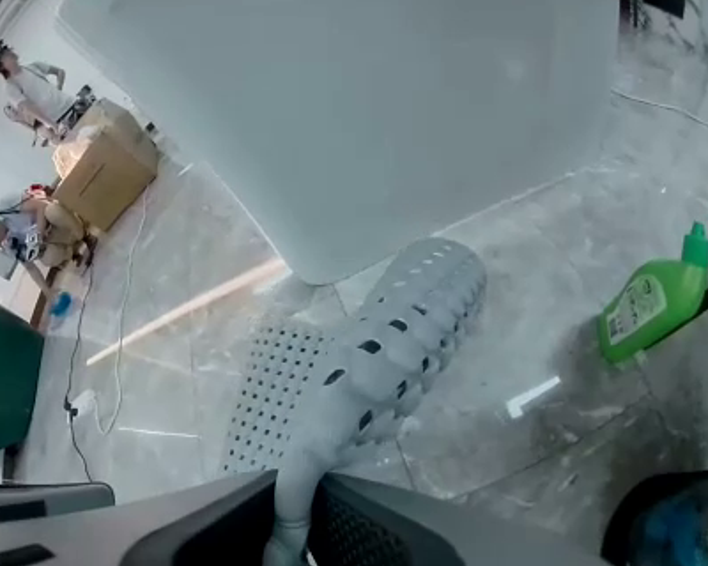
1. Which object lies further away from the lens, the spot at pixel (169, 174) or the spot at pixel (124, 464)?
spot at pixel (169, 174)
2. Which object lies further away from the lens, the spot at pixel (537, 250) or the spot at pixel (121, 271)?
spot at pixel (121, 271)
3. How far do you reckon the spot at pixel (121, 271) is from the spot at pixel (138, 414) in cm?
81.4
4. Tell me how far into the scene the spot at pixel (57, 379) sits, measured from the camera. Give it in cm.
81.0
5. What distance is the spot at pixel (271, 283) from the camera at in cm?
60.2
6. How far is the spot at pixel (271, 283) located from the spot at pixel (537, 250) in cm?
54.0
